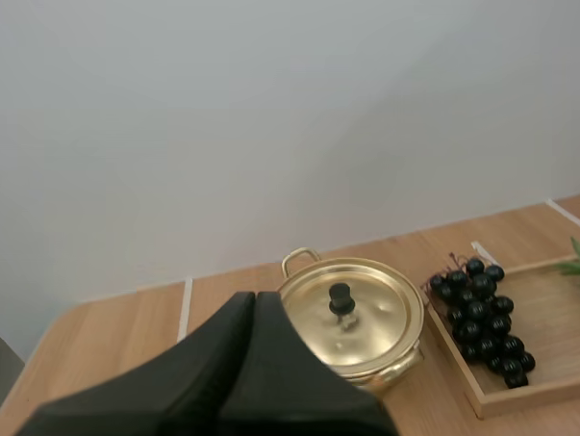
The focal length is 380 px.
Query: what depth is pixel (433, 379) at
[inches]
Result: 15.0 in
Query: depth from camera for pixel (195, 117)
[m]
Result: 0.473 m
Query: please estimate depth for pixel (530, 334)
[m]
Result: 0.390 m
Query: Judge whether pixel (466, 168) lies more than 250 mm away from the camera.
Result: yes
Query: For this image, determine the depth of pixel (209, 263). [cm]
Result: 61.0 cm
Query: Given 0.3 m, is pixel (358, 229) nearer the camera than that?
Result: no
